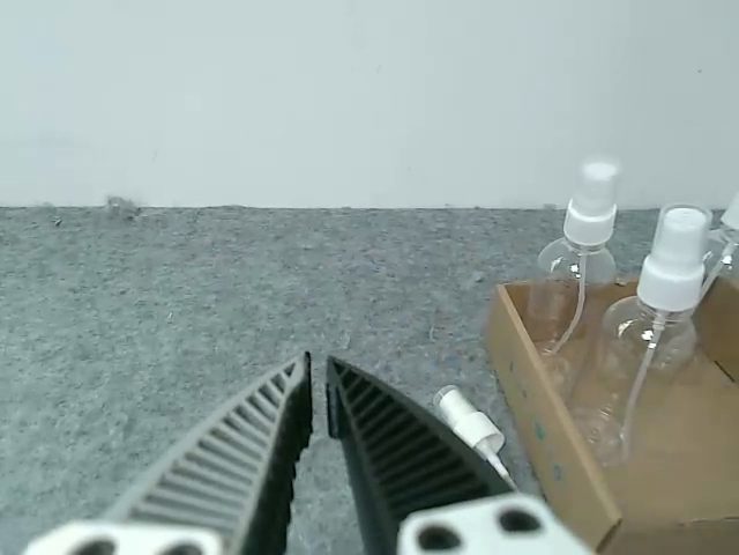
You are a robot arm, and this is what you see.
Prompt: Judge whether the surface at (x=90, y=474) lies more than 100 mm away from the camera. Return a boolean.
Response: true

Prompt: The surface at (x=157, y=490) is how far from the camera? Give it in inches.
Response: around 3.2 in

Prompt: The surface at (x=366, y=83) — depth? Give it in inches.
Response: around 15.9 in

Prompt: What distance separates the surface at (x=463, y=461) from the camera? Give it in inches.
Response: around 3.5 in

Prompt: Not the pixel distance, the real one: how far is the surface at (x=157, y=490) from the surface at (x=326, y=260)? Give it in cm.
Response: around 33.8 cm

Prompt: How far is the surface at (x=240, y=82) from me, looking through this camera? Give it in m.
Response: around 0.405 m

